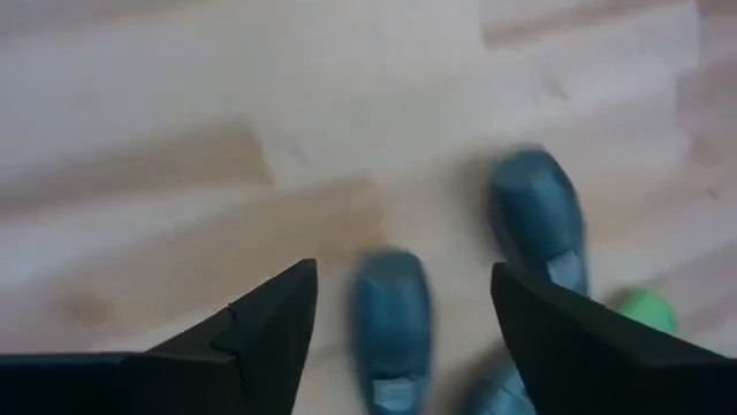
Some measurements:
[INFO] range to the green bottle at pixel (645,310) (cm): 25
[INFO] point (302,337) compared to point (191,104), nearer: point (302,337)
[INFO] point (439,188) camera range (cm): 21
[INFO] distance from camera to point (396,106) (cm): 20
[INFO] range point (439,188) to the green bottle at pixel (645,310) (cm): 17
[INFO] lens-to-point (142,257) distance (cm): 18
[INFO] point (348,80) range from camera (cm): 19
